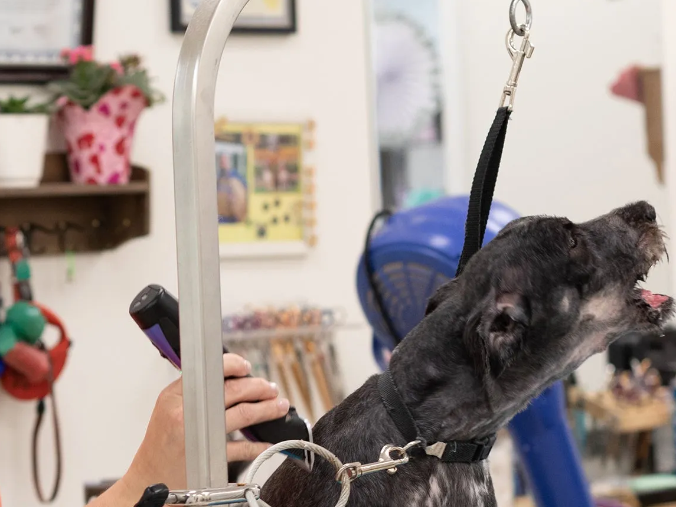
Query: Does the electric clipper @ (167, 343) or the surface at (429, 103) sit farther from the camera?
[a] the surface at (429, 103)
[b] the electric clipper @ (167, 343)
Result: a
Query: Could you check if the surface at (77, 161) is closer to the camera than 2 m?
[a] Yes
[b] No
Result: b
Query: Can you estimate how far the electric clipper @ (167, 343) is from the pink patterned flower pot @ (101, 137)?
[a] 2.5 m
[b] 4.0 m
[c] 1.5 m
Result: c
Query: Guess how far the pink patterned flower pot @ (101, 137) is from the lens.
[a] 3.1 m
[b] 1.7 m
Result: a
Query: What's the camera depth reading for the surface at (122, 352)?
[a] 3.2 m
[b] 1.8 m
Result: a
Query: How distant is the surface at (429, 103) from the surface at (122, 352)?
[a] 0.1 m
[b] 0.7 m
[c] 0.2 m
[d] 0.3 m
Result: b
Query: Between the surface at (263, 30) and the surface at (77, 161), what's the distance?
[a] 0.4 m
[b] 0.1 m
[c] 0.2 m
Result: a
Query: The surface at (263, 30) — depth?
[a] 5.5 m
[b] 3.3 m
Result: b
